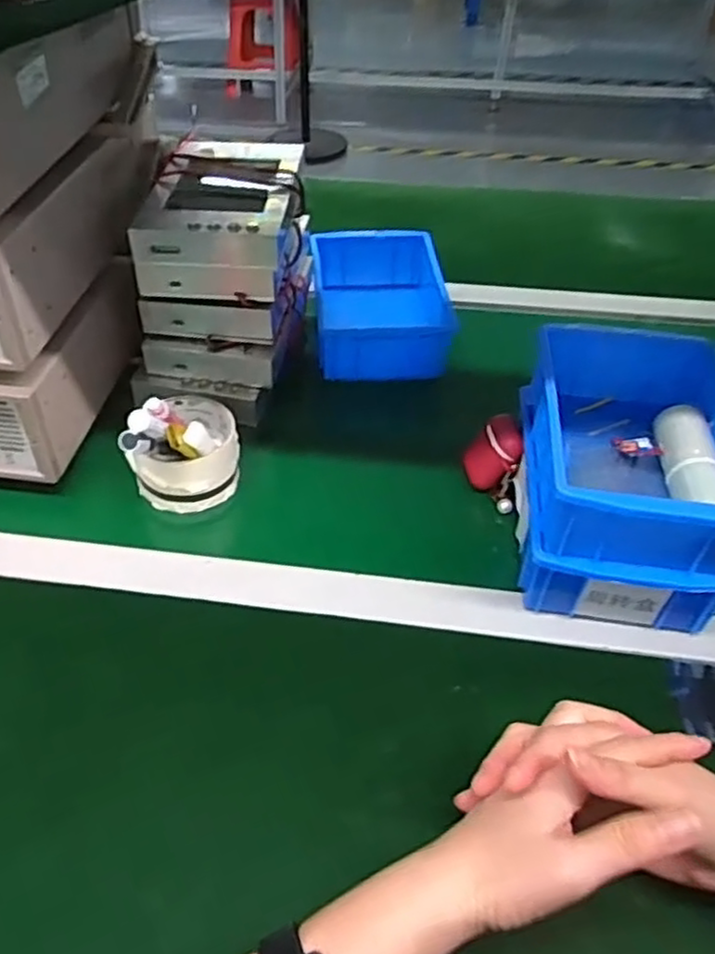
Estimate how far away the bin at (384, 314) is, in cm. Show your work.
Opposite edges: (383, 230), (383, 381)
Physical size ≈ 16.6 cm
Size in pixels = 381 − 230 = 151 px
Focal length ≈ 710 px
Distance = focal length × physical size ÷ size in pixels = 710 × 16.6 ÷ 151 = 78.1 cm
